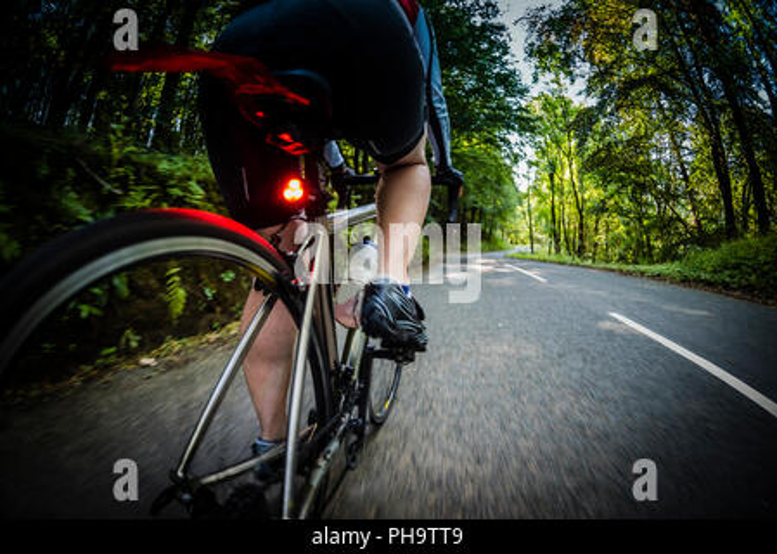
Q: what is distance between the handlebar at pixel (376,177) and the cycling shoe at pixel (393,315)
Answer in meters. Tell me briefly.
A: Roughly 0.389 meters.
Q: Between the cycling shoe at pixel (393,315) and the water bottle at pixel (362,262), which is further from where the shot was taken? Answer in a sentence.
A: I'd go with the water bottle.
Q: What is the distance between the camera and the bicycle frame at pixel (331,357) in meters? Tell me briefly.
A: Looks like 0.804 meters.
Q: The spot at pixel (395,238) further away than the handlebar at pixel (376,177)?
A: no
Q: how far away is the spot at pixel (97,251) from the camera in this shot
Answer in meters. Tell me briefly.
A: Approximately 0.418 meters.
